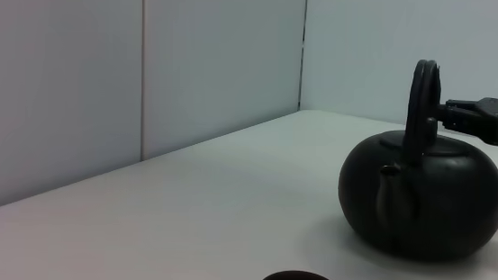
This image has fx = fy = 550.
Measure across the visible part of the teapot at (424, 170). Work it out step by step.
True size ~ 11.6 cm
Edges: (345, 216), (469, 144)
Apparent size = sqrt((469 - 345)**2 + (216 - 144)**2) = 143 px
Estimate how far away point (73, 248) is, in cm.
43.1
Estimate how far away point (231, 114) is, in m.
0.804
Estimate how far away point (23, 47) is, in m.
0.498
